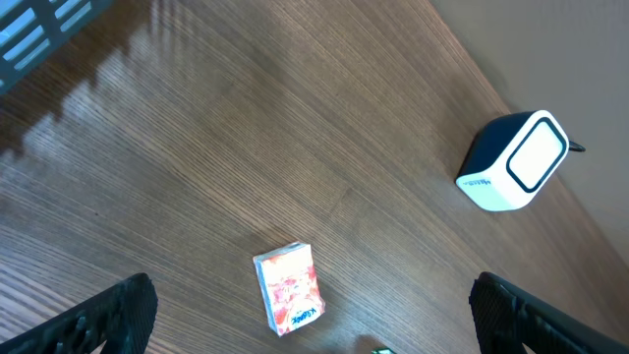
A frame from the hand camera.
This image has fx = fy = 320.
gripper opening for the red packet: 0.052 metres
the red packet length estimate: 0.075 metres
